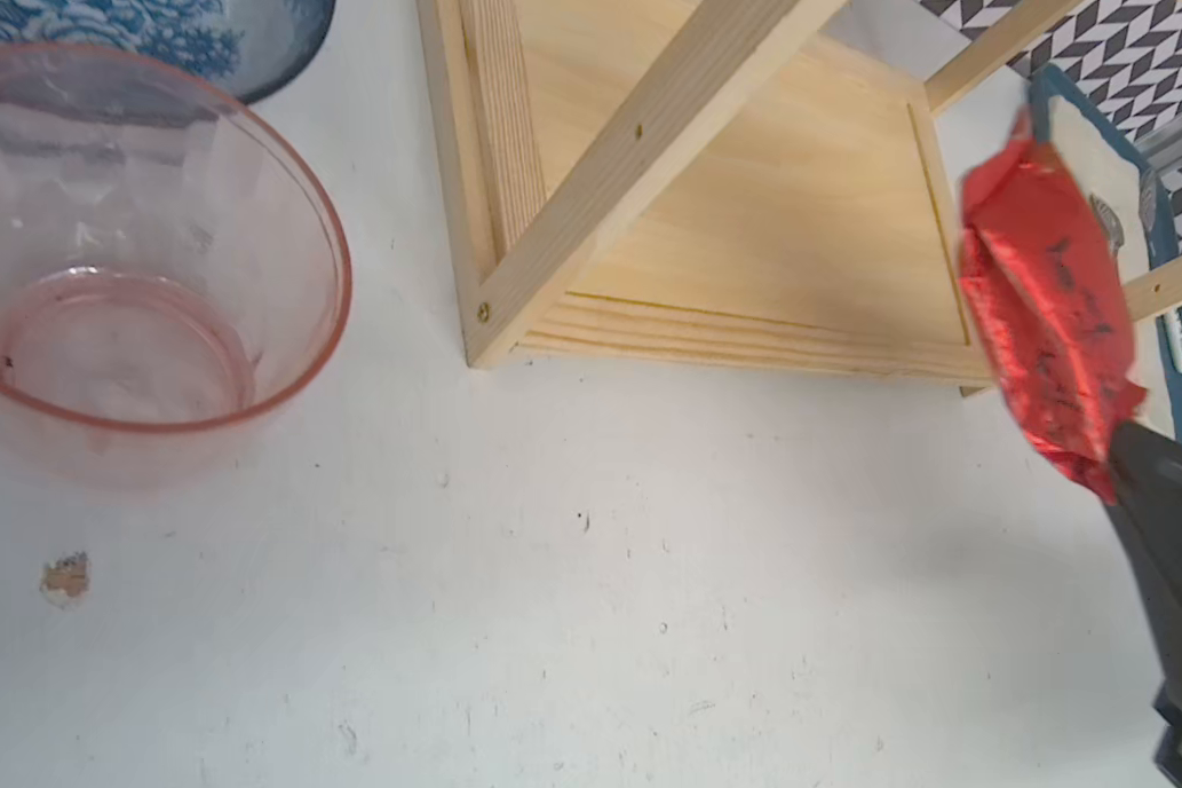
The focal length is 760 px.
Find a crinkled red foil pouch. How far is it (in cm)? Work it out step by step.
Position in the image: (1041, 283)
Endpoints: (996, 157), (1111, 480)
Apparent span = sqrt((1111 - 996)^2 + (480 - 157)^2) = 343 px
Physical span: about 9.2 cm
Depth = focal length * physical span / apparent span = 760 * 9.2 / 343 = 20.4 cm
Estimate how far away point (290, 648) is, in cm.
21.6
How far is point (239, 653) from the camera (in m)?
0.21
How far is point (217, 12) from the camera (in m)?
0.23
